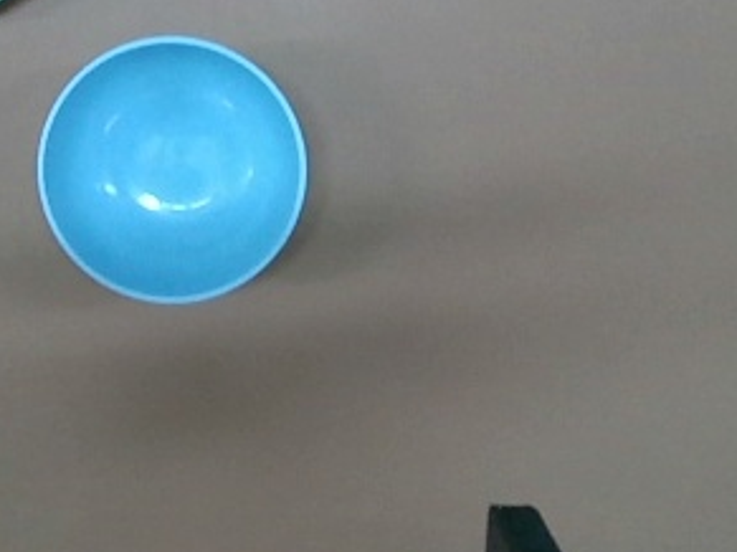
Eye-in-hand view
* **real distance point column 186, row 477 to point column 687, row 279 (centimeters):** 30.8
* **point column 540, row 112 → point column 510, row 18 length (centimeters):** 5.4
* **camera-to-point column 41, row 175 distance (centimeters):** 47.7
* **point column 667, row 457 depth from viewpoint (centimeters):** 60.6
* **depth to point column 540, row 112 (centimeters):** 54.8
